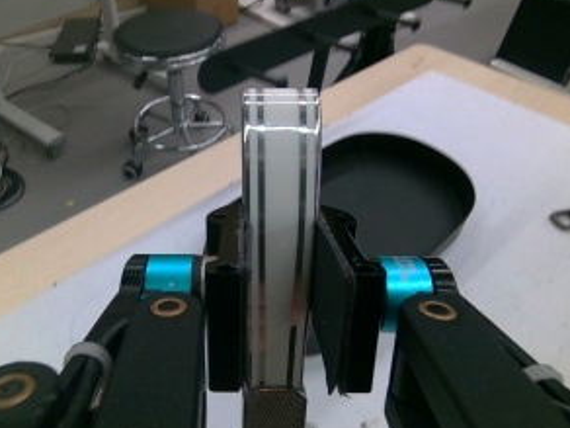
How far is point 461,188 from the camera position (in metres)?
0.449

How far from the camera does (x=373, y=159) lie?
0.496m

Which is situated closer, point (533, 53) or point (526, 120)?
point (526, 120)

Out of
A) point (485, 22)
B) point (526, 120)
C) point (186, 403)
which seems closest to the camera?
point (186, 403)

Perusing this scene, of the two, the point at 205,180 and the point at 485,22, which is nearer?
the point at 205,180

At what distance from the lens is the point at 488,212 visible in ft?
1.497

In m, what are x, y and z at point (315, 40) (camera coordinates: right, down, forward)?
(0.019, -0.116, 0.288)

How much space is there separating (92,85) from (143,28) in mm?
752

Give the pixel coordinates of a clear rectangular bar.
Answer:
[282,212]

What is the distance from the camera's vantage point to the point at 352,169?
48.1 cm

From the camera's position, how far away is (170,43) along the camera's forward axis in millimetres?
1102

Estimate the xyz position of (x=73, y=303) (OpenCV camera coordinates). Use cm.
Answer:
(-17.5, 7.4, 33.1)

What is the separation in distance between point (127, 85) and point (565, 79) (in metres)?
1.860

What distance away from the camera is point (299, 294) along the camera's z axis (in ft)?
0.296

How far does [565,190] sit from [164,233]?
42.5 centimetres

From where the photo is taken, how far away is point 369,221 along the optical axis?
427 mm

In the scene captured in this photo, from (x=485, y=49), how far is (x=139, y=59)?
1.874 m

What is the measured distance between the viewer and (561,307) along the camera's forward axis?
379 mm
